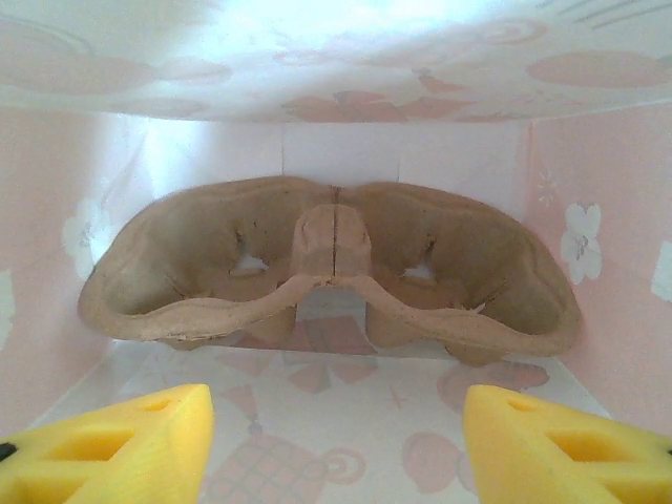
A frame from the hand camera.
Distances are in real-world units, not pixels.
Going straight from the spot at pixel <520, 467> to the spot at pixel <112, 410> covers 73 mm.
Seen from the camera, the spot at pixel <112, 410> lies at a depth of 77 mm.
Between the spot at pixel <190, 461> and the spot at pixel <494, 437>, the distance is 60 mm.
